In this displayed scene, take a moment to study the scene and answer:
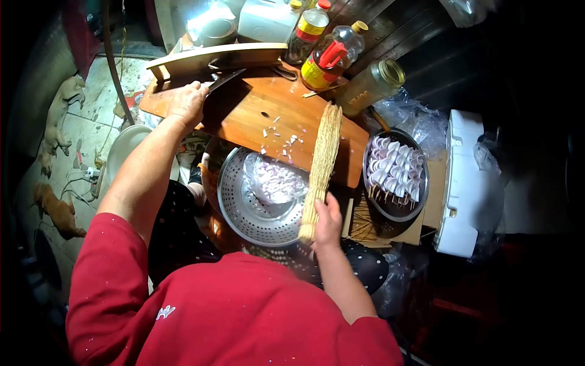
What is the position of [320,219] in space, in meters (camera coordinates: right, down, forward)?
(0.051, 0.089, 0.369)

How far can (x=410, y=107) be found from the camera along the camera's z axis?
670 millimetres

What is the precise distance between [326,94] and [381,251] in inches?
30.67

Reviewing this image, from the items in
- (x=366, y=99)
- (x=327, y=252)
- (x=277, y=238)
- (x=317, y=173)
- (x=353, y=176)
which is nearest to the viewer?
(x=327, y=252)

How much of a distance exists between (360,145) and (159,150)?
1.959 feet

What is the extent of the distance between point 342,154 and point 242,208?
38.0 centimetres

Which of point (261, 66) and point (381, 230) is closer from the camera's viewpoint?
point (261, 66)

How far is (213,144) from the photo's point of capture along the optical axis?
58.4 centimetres

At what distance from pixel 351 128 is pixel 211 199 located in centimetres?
52.9

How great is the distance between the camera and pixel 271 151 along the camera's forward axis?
1.772 feet

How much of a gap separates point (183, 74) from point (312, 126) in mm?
474

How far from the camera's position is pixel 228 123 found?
0.497 m

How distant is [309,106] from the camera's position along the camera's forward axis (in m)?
0.579

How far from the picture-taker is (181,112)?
30.8 cm

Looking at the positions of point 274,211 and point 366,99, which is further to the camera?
point 274,211

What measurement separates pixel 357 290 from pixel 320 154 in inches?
12.50

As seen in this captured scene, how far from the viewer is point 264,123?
0.536m

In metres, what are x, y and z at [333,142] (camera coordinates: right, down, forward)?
(0.095, -0.083, 0.454)

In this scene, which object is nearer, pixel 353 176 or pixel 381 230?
pixel 353 176

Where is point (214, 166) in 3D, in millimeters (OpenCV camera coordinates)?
(-271, -33, 599)

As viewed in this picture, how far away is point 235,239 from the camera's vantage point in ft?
2.432

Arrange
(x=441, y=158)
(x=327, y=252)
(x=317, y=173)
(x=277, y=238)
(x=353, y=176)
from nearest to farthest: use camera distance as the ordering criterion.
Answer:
1. (x=327, y=252)
2. (x=317, y=173)
3. (x=277, y=238)
4. (x=353, y=176)
5. (x=441, y=158)

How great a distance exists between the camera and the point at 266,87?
0.538m
